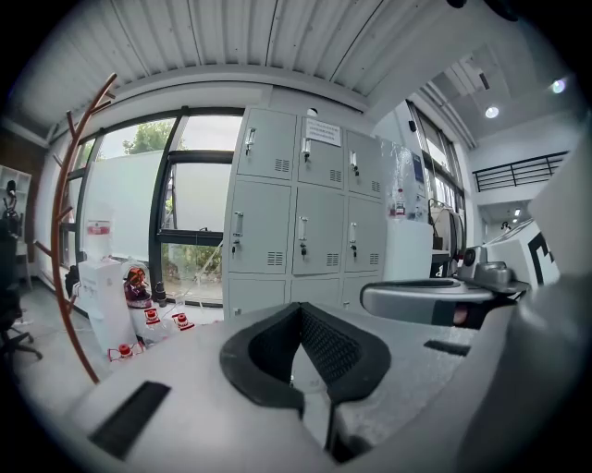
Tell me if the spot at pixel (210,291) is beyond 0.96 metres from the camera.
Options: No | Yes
Yes
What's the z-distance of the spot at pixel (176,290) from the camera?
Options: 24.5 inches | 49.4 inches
49.4 inches
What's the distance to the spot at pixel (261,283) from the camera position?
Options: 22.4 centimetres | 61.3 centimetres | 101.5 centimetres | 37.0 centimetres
61.3 centimetres
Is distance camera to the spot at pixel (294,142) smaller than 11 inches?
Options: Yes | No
No
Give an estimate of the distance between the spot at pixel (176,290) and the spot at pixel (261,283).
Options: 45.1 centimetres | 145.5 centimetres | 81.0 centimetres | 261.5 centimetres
145.5 centimetres
